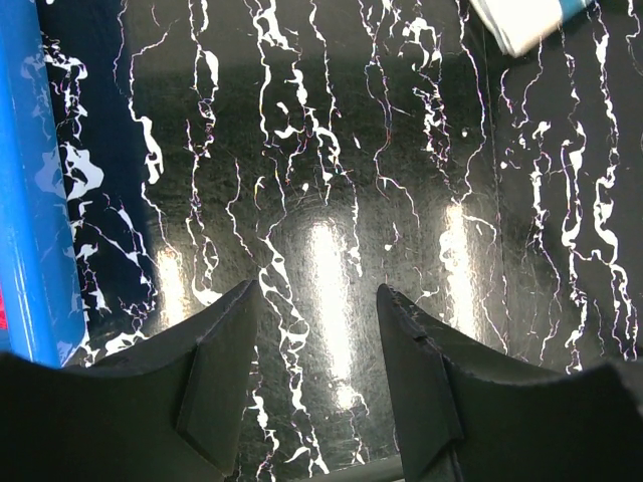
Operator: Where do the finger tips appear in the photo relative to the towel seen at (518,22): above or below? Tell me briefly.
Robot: In the photo, the finger tips are below the towel seen at (518,22).
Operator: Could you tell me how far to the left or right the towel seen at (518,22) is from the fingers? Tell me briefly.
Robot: For the towel seen at (518,22): 16 centimetres right.
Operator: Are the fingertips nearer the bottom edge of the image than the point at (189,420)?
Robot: No.
